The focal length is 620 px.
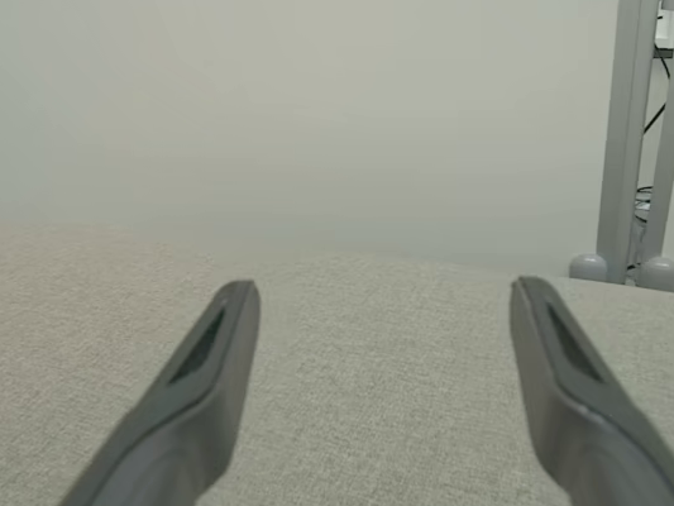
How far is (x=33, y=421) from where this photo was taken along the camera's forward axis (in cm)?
30.0

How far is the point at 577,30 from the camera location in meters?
0.563

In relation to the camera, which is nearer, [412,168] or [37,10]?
[412,168]

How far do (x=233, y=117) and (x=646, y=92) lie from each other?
46.3 cm

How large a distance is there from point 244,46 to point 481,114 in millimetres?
283

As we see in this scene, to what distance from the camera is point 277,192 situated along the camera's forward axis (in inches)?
31.26

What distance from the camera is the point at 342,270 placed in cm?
42.5

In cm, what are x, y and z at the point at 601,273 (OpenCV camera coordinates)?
(28.2, 2.3, 65.6)

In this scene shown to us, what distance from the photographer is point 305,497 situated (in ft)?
0.791

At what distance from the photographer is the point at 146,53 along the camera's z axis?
779mm

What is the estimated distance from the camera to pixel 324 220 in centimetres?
78.3

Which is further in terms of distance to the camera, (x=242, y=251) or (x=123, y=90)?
(x=123, y=90)

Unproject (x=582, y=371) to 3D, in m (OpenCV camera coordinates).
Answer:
(0.034, 0.016, 0.084)

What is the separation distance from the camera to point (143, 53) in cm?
78.1

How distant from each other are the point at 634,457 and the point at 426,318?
0.282 meters

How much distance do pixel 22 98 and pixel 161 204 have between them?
0.252 meters

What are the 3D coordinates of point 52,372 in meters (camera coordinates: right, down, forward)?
(-0.148, 0.062, 0.335)

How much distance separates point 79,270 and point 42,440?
192mm

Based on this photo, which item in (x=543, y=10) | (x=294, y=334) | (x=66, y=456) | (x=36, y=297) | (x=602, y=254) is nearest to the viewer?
(x=66, y=456)

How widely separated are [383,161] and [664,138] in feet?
0.957

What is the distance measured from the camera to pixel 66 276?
0.450 metres

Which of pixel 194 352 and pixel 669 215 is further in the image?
pixel 669 215

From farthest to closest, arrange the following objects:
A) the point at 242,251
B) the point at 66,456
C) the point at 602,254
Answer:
the point at 602,254
the point at 242,251
the point at 66,456
